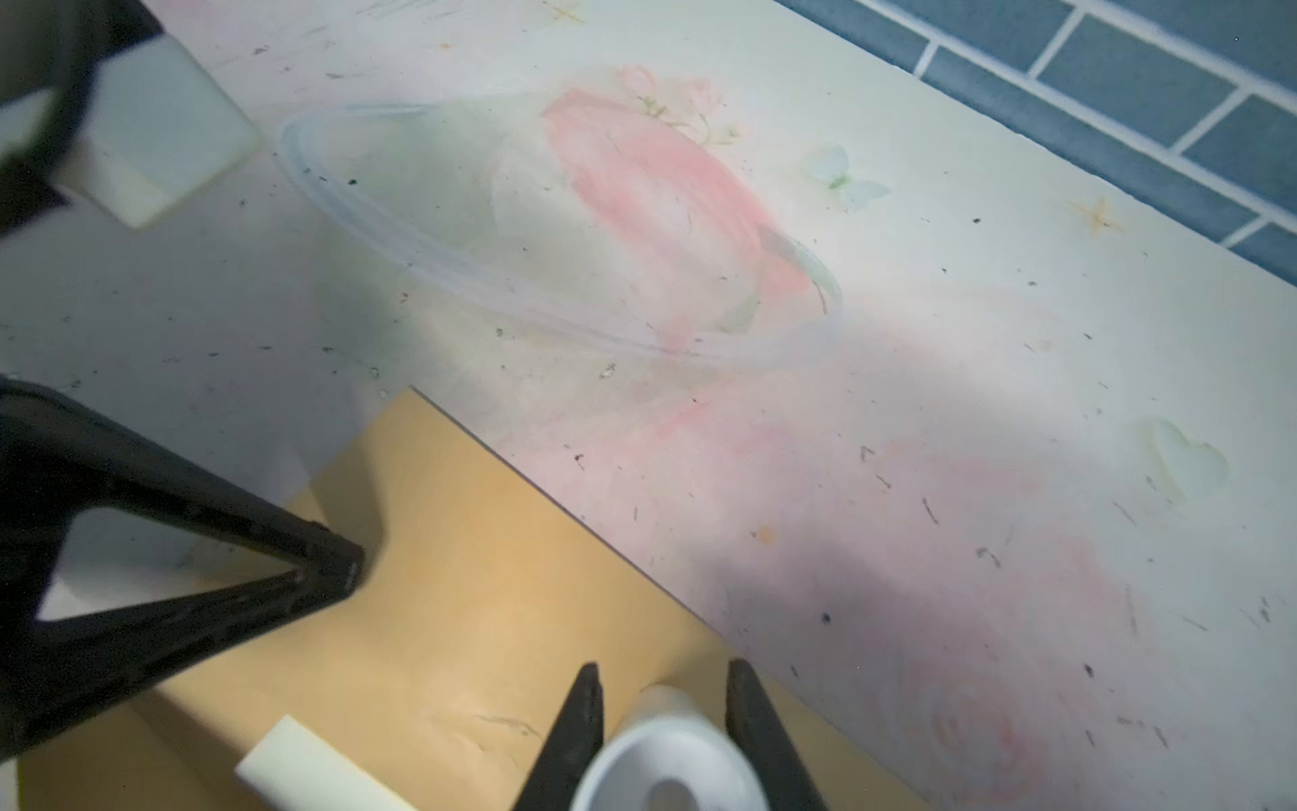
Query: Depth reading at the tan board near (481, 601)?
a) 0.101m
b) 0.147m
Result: b)
